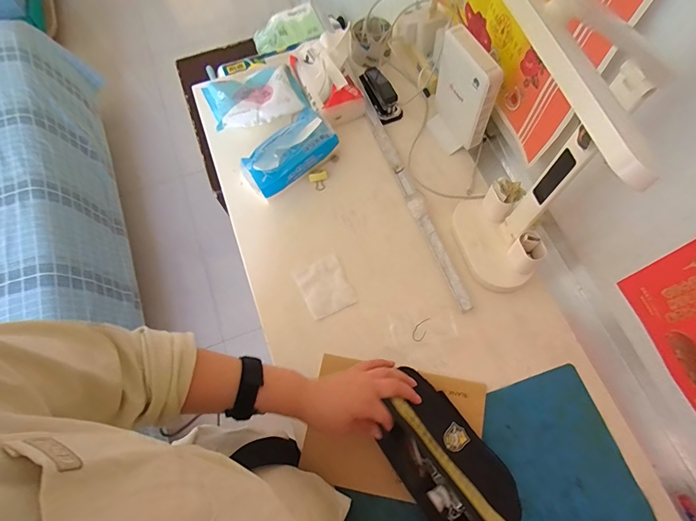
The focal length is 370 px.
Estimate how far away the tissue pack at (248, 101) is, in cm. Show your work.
Edge pixels: (210, 109), (301, 87)
Real size: about 17.8 cm
Size in the image = sqrt((301 - 210)^2 + (109 - 87)^2) = 94 px
Distance from the camera = focal length * real size / size in the image = 370 * 17.8 / 94 = 70.1 cm
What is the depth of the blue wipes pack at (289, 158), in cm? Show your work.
Edge pixels: (249, 184), (327, 123)
Real size: about 17.8 cm
Size in the image = sqrt((327 - 249)^2 + (184 - 123)^2) = 99 px
Distance from the camera = focal length * real size / size in the image = 370 * 17.8 / 99 = 66.5 cm
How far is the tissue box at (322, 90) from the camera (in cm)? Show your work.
Edge pixels: (298, 47), (355, 120)
Real size: about 17.7 cm
Size in the image = sqrt((355 - 298)^2 + (120 - 47)^2) = 93 px
Distance from the camera = focal length * real size / size in the image = 370 * 17.7 / 93 = 70.4 cm
